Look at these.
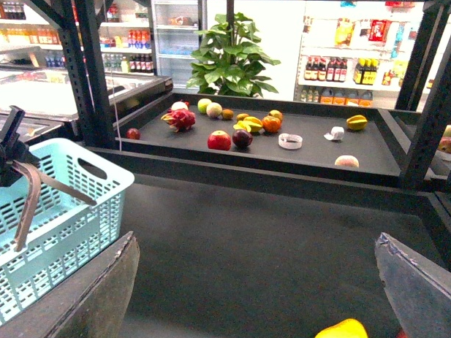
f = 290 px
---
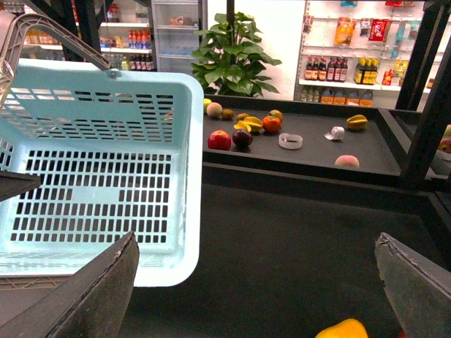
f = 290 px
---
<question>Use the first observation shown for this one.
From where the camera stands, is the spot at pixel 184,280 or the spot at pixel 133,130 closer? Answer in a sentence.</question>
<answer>The closer one is the spot at pixel 184,280.</answer>
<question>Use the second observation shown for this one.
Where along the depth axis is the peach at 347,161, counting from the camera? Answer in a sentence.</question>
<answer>It's about 99.5 cm away.</answer>
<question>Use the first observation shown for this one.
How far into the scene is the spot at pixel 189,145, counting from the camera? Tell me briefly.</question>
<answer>Close to 120.1 cm.</answer>
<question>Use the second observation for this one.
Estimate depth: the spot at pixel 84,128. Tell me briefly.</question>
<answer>50.1 cm.</answer>
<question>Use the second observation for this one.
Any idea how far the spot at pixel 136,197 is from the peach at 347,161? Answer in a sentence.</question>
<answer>That's roughly 74.6 cm.</answer>
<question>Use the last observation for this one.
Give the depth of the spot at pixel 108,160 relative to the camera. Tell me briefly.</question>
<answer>53.8 cm or so.</answer>
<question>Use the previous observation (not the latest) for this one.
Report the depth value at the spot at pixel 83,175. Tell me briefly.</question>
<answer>Maybe 70.4 cm.</answer>
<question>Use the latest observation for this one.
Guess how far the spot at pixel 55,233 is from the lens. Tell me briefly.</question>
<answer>Approximately 50.1 cm.</answer>
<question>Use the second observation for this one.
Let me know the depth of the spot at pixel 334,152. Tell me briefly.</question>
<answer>Around 114.3 cm.</answer>
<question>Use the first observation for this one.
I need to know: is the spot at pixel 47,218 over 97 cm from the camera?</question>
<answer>No</answer>
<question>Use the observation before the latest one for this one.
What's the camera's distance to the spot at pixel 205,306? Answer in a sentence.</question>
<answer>I'd estimate 56.2 cm.</answer>
